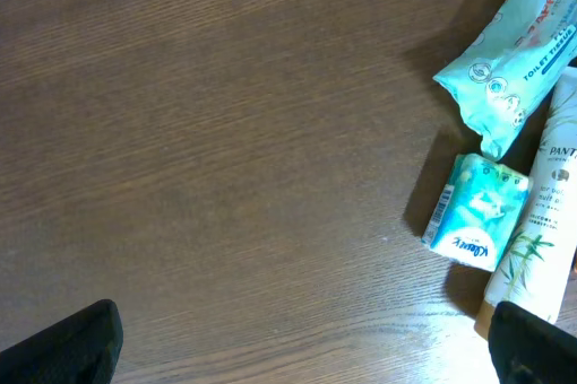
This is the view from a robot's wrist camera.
(1) If the teal tissue pack located at (483, 195) were dragged vertically to the bottom of the photo, would the bottom-left quarter contain it?
Solution: No.
(2) Suppose a hand presses on the camera-view left side of the teal tissue pack located at (483, 195) and shoves it sideways; will the teal tissue pack located at (483, 195) go toward the gripper or away from the gripper?
Solution: Away from the gripper.
